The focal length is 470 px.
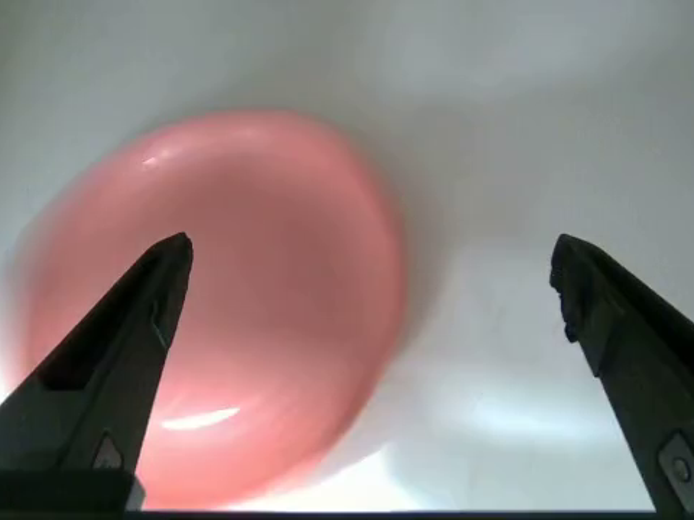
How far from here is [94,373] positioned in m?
0.078

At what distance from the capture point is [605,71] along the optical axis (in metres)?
0.184

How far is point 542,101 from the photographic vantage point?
0.187 m

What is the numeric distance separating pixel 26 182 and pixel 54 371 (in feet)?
0.661

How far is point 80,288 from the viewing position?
0.213 m

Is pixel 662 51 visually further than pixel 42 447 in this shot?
Yes

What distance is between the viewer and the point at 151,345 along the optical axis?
0.096 meters

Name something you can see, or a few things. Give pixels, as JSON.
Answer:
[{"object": "plate", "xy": [229, 304]}]

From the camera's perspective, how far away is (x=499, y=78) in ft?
0.636

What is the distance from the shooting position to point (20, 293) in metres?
0.212

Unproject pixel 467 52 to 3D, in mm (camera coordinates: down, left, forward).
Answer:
(-89, -52, 203)

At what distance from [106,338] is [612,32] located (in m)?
0.211

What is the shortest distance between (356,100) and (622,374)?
6.23 inches

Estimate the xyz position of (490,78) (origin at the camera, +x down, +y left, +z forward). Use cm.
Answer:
(-7.5, -6.0, 19.5)

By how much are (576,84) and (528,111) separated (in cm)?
2.0

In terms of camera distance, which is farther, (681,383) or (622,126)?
(622,126)

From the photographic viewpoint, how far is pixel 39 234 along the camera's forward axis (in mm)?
220
